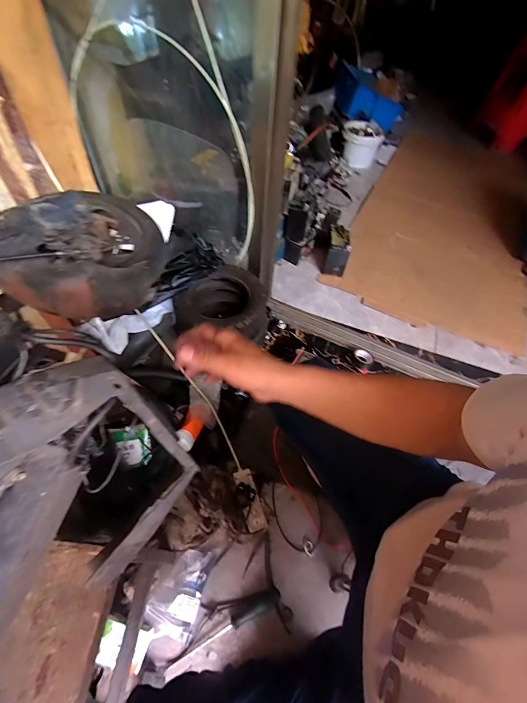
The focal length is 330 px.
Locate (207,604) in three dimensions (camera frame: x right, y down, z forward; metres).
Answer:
(-0.121, 0.552, 0.720)

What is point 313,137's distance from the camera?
1707mm

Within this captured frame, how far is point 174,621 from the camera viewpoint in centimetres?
67.8

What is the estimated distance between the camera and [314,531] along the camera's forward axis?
2.661 ft

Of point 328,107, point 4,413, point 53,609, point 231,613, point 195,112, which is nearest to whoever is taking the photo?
point 4,413

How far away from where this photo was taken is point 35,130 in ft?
2.717

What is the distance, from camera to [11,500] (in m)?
0.317

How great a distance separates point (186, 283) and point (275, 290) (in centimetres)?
35.9

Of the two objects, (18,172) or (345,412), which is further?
(18,172)

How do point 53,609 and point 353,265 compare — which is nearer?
point 53,609

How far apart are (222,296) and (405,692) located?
36.08 inches

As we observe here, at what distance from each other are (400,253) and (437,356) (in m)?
0.542

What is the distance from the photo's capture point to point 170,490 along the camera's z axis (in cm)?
37.0

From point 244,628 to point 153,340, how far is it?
699 millimetres

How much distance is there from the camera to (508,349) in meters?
1.080

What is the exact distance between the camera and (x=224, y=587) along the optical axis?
74.2 cm

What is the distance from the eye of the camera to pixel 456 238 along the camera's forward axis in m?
1.400

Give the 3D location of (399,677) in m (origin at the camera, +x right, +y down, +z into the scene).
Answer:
(0.099, 0.237, 0.240)

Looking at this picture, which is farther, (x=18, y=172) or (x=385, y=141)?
(x=385, y=141)

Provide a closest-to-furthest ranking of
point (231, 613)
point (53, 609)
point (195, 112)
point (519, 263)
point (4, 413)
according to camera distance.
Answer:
point (4, 413)
point (53, 609)
point (231, 613)
point (195, 112)
point (519, 263)

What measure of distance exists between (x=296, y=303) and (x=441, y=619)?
97.0 centimetres

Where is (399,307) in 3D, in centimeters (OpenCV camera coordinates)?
(49.4, -16.1, 120.4)

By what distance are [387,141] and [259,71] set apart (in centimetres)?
163.0
